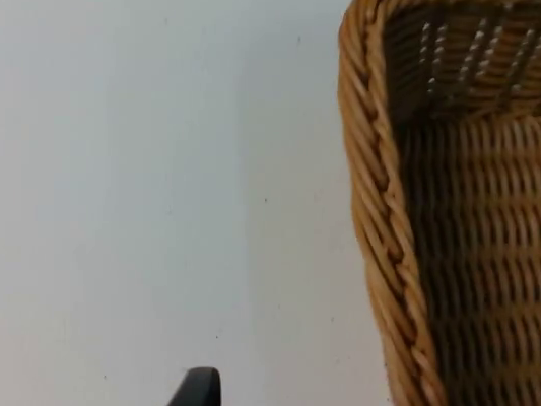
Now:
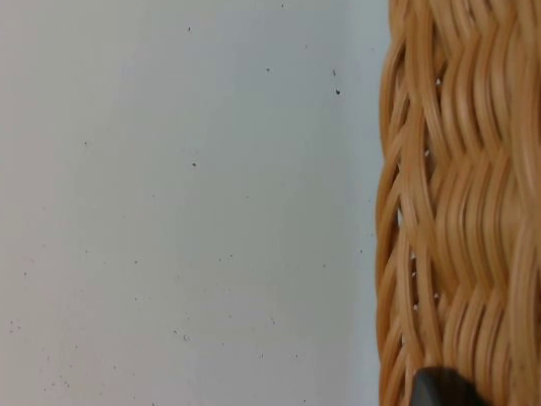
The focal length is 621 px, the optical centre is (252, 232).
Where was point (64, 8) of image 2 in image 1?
[249, 61]
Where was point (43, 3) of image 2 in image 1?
[229, 60]
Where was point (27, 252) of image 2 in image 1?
[230, 305]
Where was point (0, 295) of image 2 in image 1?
[205, 353]
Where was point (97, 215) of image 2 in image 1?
[299, 261]
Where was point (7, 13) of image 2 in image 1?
[197, 74]
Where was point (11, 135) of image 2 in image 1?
[207, 187]
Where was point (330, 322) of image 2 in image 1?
out of view
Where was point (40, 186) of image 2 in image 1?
[238, 235]
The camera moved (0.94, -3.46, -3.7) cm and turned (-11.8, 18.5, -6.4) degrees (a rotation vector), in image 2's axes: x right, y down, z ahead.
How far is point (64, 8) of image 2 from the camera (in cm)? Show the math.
Match in image 1: (249, 61)
Lens distortion: small
Without the rotation = (249, 61) rotated by (11.8, -18.5, 6.4) degrees = (62, -113)
Parallax in y = -113 − 8 = -121 px
Pixels from centre = -113 − 232 = -345 px
Depth = (focal length × move down − pixels from centre × move ahead) / parallax = (621 × (-3.46) − (-345) × (-3.7)) / (-121) = (-2148.66 − 1276.5) / (-121) = -3425.16 / (-121) = 28.3 cm
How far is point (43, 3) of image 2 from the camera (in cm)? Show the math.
Match in image 1: (229, 60)
Lens distortion: small
Without the rotation = (229, 60) rotated by (11.8, -18.5, 6.4) degrees = (38, -120)
Parallax in y = -120 − 3 = -123 px
Pixels from centre = -120 − 232 = -352 px
Depth = (focal length × move down − pixels from centre × move ahead) / parallax = (621 × (-3.46) − (-352) × (-3.7)) / (-123) = (-2148.66 − 1302.4) / (-123) = -3451.06 / (-123) = 28.1 cm
